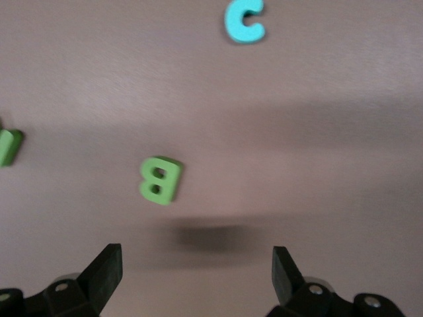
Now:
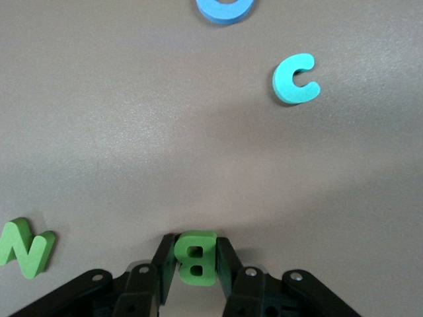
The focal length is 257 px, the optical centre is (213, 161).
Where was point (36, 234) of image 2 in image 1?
[4, 128]
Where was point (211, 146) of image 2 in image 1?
[166, 73]
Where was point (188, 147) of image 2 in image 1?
[146, 70]
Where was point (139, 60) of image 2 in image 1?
out of view
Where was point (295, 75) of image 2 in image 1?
[245, 16]
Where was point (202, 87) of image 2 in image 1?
[165, 16]
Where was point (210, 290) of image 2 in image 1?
[151, 201]
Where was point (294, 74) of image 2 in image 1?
[245, 15]
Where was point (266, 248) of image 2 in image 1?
[202, 171]
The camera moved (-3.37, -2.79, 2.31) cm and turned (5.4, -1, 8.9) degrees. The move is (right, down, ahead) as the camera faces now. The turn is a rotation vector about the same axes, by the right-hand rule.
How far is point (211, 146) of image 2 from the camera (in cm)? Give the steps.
In image 1: (166, 73)
Lens distortion: small
Corrected for the turn = (166, 73) rotated by (-5.4, 1, -8.9) degrees = (161, 107)
Shift in x = 161 - 211 = -50 px
Pixels from centre = 161 - 213 = -52 px
Depth = (focal length · move right - pixels from centre · move ahead) / shift = (257 · (-3.37) - (-52) · 2.31) / (-50) = (-866.09 - (-120.12)) / (-50) = -745.97 / (-50) = 14.9 cm
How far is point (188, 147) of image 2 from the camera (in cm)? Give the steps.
In image 1: (146, 70)
Lens distortion: small
Corrected for the turn = (146, 70) rotated by (-5.4, 1, -8.9) degrees = (141, 107)
Shift in x = 141 - 188 = -47 px
Pixels from centre = 141 - 213 = -72 px
Depth = (focal length · move right - pixels from centre · move ahead) / shift = (257 · (-3.37) - (-72) · 2.31) / (-47) = (-866.09 - (-166.32)) / (-47) = -699.77 / (-47) = 14.9 cm
